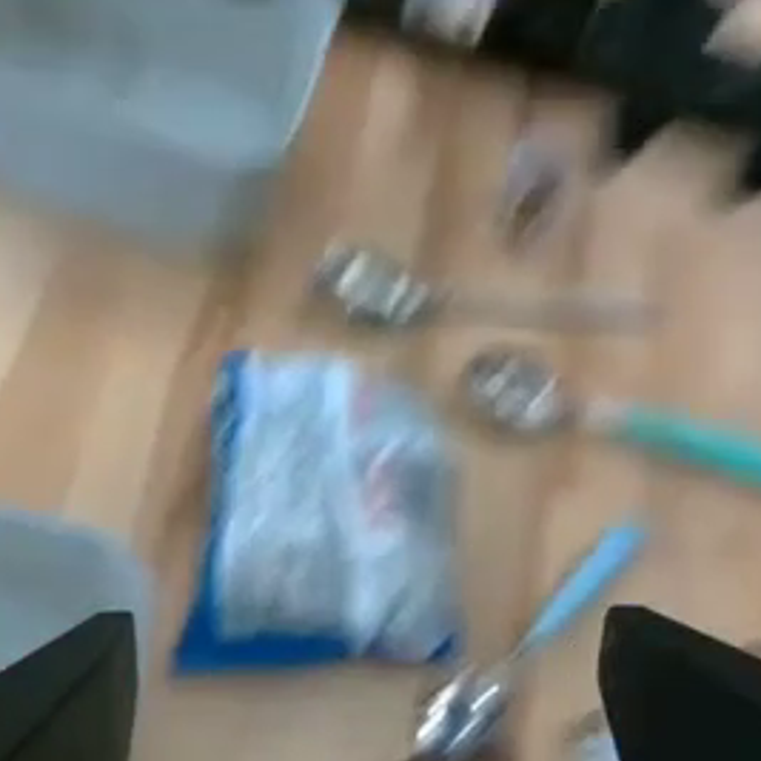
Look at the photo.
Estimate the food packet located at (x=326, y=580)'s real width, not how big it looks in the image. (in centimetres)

Close to 9.8 centimetres.

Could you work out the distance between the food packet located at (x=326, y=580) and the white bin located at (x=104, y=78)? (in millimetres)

Somewhere around 331 millimetres.

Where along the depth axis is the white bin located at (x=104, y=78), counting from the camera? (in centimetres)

Around 51.8 centimetres.

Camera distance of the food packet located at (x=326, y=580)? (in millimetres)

Close to 361 millimetres.

